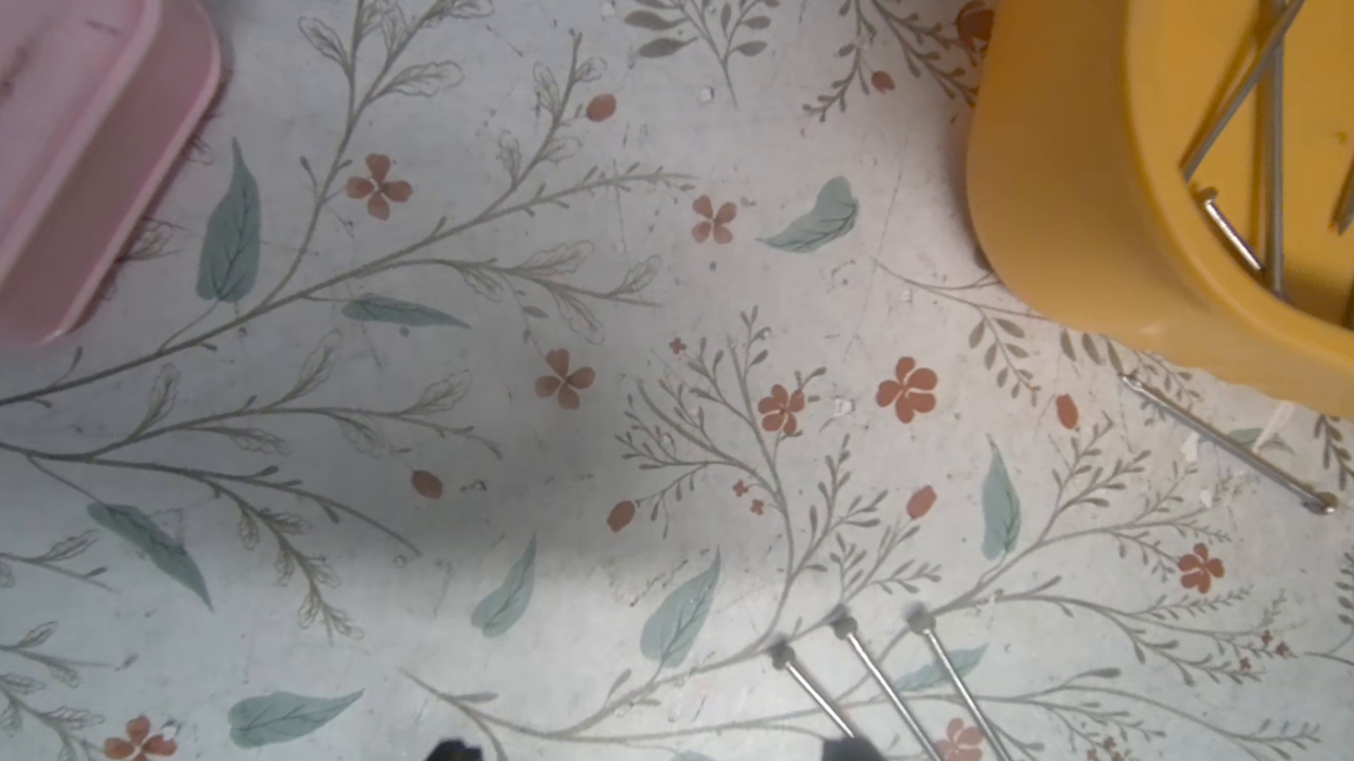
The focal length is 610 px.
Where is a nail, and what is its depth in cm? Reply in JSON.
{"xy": [1319, 502], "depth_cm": 17.9}
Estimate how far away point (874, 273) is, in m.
0.16
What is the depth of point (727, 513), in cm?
16.2
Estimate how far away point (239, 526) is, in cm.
14.8
